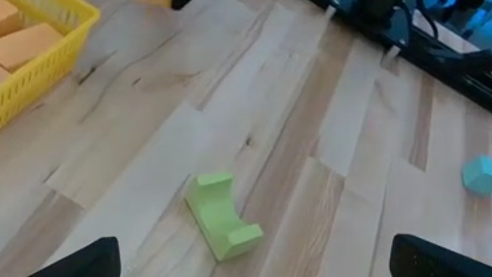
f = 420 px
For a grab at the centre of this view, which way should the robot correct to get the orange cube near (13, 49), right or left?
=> left
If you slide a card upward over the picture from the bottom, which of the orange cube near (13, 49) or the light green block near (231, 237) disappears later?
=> the orange cube
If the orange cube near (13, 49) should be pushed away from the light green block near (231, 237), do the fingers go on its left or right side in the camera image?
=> right
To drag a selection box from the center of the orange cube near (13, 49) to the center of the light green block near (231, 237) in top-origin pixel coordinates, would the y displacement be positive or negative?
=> positive
